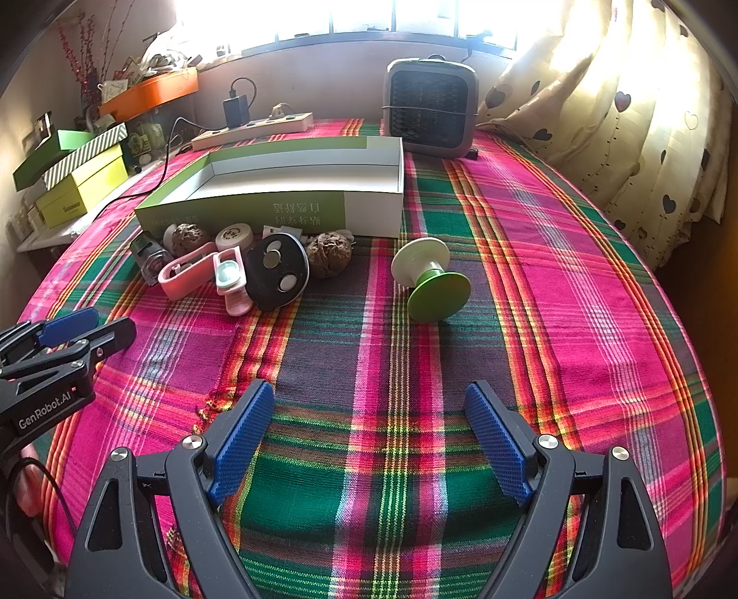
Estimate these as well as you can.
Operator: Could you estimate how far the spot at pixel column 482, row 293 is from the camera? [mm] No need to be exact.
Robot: 160
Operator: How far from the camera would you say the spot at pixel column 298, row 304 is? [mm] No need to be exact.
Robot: 155
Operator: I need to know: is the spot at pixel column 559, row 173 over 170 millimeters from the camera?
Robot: yes
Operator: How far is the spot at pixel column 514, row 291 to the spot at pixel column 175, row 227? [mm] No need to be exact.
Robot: 245
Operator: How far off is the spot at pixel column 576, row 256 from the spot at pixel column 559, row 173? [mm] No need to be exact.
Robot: 275
